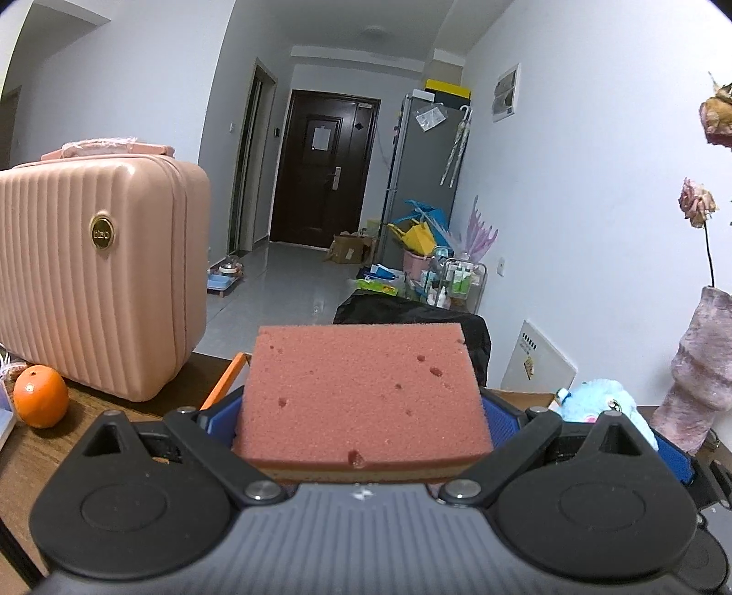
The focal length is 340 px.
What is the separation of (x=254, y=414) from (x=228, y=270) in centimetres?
289.7

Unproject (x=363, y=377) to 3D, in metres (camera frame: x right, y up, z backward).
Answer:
(-0.001, -0.027, -0.129)

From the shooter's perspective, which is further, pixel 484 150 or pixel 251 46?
pixel 251 46

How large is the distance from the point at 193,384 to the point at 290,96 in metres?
4.646

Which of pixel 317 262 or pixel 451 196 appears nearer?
pixel 451 196

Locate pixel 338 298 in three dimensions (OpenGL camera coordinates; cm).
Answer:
(-22.9, 7.2, -299.0)

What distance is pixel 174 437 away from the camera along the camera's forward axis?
76 millimetres

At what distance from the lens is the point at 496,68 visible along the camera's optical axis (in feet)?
6.166

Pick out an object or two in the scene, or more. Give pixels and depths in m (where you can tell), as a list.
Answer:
- worktop (27,462)
- pink case (98,270): 0.222 m

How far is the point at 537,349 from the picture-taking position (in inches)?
46.41

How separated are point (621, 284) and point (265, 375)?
39.73 inches

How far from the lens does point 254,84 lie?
2877mm

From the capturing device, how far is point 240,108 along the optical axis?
263.5 cm

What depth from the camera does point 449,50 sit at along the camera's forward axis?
8.900ft

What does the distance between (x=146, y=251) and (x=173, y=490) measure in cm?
24.1

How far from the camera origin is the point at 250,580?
35mm

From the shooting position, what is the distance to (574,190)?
3.447 ft

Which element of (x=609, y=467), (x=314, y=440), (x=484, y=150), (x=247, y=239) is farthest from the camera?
(x=247, y=239)
